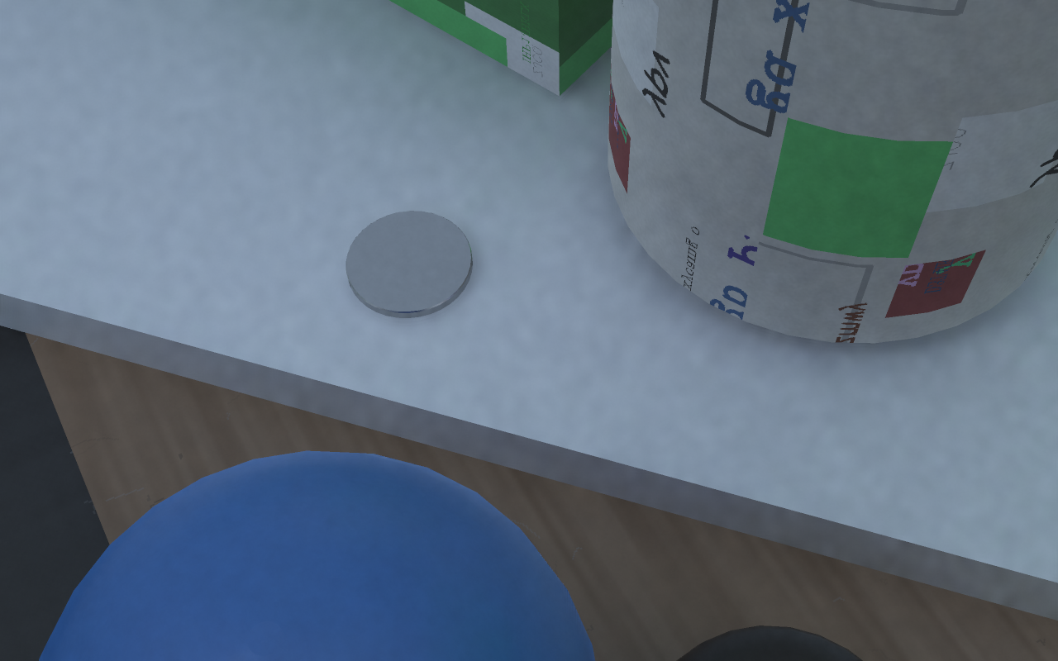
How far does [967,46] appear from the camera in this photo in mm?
152

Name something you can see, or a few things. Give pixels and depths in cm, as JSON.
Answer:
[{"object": "coin", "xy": [409, 264], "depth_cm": 22.6}]

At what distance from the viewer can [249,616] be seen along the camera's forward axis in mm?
131

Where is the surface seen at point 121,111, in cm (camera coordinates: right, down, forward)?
(-8.2, -4.4, 25.1)

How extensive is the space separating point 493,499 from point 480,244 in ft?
0.156

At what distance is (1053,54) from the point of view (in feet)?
0.509

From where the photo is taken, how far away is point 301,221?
23.4 centimetres

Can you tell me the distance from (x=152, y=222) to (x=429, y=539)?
0.119 meters

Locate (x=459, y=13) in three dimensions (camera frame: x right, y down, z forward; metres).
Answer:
(-0.014, -0.064, 0.251)

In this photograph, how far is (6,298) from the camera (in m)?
0.228

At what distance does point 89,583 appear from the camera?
146 mm

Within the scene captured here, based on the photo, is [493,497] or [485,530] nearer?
[485,530]

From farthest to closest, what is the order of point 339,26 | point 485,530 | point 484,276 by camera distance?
point 339,26 > point 484,276 > point 485,530

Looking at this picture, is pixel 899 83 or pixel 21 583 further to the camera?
pixel 21 583

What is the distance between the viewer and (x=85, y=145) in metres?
0.246

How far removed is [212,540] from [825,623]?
0.108m

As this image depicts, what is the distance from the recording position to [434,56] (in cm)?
25.7
